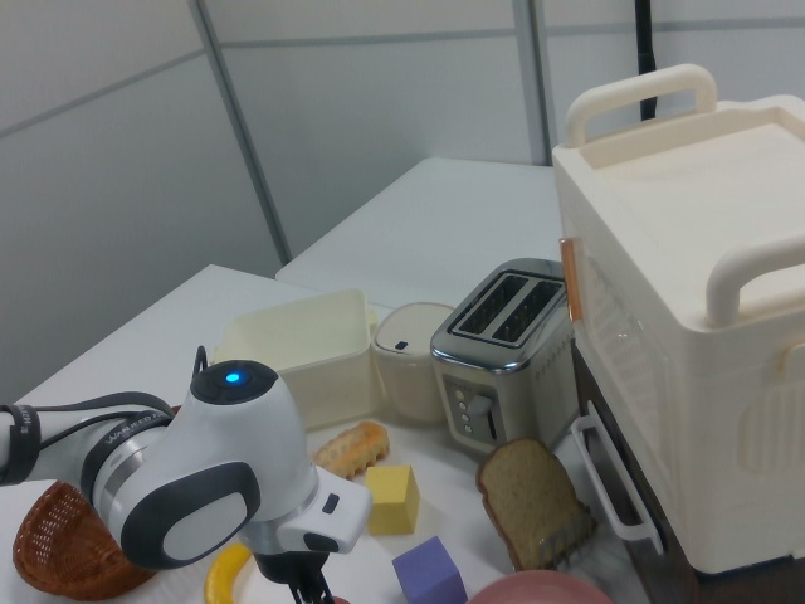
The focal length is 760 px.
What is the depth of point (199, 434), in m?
0.604
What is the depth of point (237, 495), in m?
0.611
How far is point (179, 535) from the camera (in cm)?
59.1
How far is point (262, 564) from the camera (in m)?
0.728
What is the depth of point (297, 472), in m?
0.669
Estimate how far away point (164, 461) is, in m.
0.599
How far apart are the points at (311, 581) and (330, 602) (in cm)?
2.7
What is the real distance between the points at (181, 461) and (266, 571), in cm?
19.3
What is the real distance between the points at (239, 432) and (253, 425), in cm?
1.2
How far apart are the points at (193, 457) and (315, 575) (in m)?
0.213
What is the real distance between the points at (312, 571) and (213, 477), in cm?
18.8
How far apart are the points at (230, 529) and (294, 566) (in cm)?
12.6
